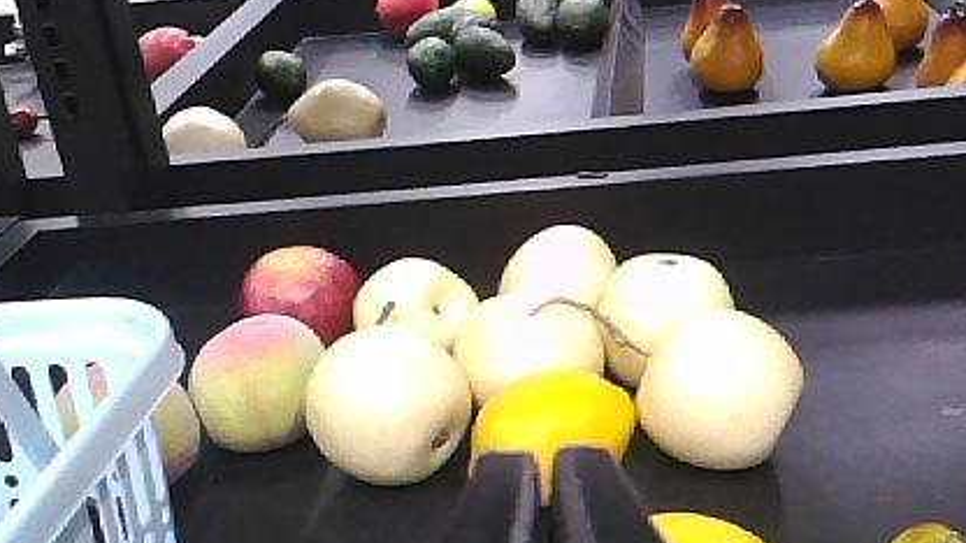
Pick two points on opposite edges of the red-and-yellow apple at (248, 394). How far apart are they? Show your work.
True span: about 7.9 cm
Opposite edges: (235, 451), (268, 314)
Span in the image = sqrt((268 - 235)^2 + (451 - 314)^2) = 141 px
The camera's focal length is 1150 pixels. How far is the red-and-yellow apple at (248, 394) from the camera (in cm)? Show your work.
Depth = focal length * true span / span in the image = 1150 * 7.9 / 141 = 64.4 cm
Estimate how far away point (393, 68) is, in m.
1.378
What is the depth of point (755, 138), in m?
0.890
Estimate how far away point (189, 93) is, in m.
1.156
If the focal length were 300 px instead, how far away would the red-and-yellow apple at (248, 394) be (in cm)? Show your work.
Depth = focal length * true span / span in the image = 300 * 7.9 / 141 = 16.8 cm
